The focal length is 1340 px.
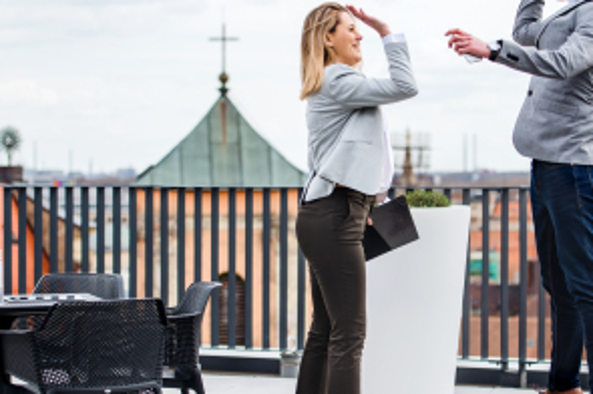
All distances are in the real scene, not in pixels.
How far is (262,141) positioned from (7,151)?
1994cm

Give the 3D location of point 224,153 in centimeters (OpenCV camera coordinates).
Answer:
(-332, -199, 6215)

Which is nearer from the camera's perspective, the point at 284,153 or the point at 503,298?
the point at 503,298

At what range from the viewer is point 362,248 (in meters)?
4.93

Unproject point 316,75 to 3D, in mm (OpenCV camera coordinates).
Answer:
(72, -430, 4769)

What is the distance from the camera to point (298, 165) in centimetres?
6206

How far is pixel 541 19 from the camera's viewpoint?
5.43 meters

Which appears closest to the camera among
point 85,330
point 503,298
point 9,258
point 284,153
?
point 85,330

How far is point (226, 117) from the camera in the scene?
208ft

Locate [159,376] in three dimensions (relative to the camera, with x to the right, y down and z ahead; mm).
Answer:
(-447, 589, 4410)

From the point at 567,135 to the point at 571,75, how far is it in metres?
0.28

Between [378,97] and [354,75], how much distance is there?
0.42ft

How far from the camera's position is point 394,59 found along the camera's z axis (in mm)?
4762

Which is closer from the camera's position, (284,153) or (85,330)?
(85,330)

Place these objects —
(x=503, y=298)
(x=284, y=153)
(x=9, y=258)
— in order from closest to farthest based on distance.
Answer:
(x=503, y=298) < (x=9, y=258) < (x=284, y=153)

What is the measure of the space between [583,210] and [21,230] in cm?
503

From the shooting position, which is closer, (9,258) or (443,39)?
(443,39)

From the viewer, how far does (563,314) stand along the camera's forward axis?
5.32m

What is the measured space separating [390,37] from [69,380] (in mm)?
1654

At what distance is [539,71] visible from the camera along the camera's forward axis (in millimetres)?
4690

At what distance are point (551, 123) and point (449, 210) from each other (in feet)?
3.05

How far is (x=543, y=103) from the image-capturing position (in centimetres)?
496

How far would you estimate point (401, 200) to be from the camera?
5266mm
